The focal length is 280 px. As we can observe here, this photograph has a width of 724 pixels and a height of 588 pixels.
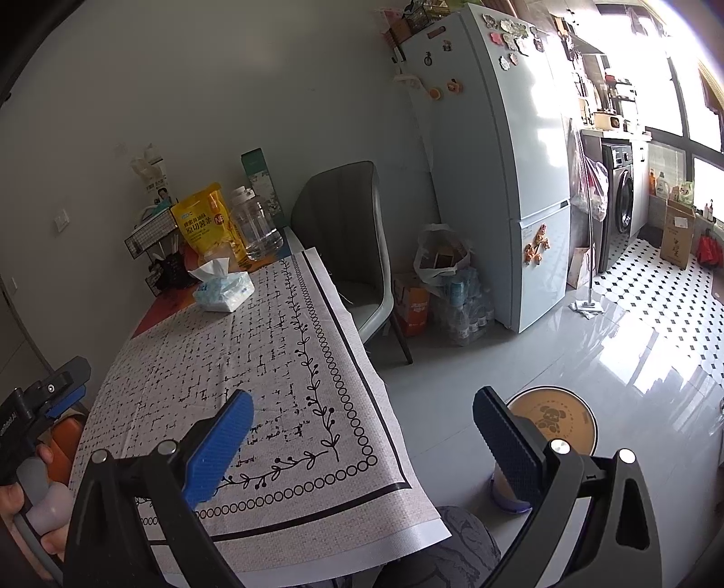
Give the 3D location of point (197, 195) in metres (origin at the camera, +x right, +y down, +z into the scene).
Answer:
(-0.536, -0.376, 0.730)

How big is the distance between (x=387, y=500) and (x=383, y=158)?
1292mm

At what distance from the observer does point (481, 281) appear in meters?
1.230

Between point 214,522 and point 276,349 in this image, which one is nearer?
point 214,522

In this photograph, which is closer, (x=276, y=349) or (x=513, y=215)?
(x=276, y=349)

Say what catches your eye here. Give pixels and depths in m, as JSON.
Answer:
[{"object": "grey chair", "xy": [348, 253], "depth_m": 1.076}, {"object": "round tan bin", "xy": [551, 421], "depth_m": 0.562}, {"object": "fridge", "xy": [502, 158], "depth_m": 0.799}]

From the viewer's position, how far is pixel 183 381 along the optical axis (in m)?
0.405

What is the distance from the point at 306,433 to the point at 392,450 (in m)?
0.093

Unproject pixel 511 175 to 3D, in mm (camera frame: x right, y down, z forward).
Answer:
(533, -484, 806)

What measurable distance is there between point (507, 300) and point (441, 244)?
42.0 cm

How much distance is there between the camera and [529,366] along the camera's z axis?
1.044 metres

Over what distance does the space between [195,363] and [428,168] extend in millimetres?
1291

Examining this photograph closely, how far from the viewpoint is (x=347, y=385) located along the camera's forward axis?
12.25 inches

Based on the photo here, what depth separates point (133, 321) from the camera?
1.055 m

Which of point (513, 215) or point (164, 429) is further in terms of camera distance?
point (513, 215)

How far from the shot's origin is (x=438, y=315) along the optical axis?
1.352 meters

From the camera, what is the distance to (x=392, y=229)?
1333mm

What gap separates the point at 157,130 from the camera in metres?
0.747
